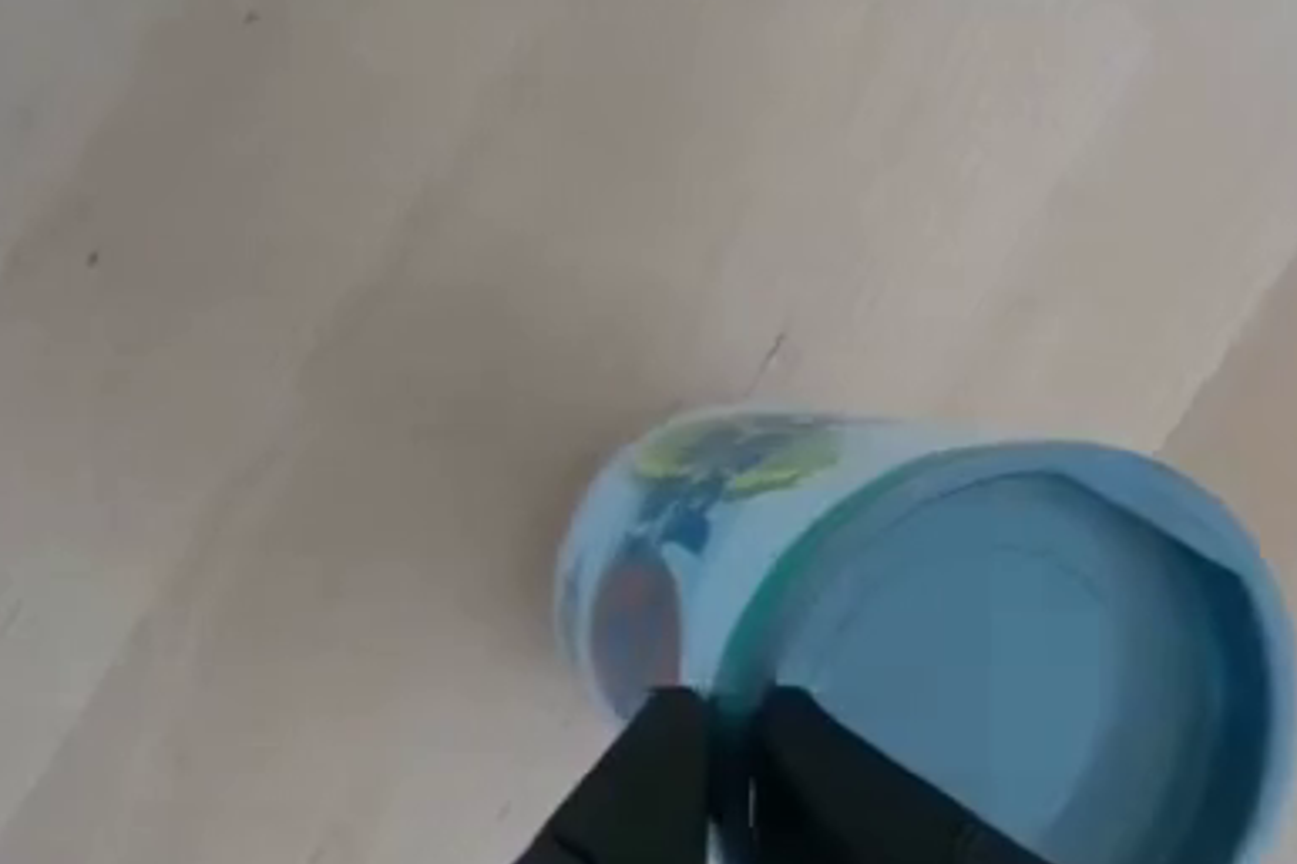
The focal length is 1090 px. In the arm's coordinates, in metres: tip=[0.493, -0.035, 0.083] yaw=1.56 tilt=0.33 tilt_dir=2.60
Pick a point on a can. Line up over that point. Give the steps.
Can: at (1016, 694)
Spot straight below the gripper: (619, 652)
Offset right in the image ≈ 0.036 m
Offset up in the image ≈ 0.002 m
Image right, in the arm's axes = (cos(yaw), sin(yaw)) = (cos(1.56), sin(1.56)) = (0.011, 1.000)
Image up, in the arm's axes = (-sin(yaw), cos(yaw)) = (-1.000, 0.011)
Move = offset right * image right + offset up * image up = 0.036 * (0.011, 1.000) + 0.002 * (-1.000, 0.011) = (-0.002, 0.036) m
New position = tip + move = (0.493, -0.035) + (-0.002, 0.036) = (0.491, 0.001) m
Length of the move = sqrt((-0.002)^2 + 0.036^2) = 0.036 m
Lined up to begin with (within 0.02 m)? 0.036 >= 0.02, so no
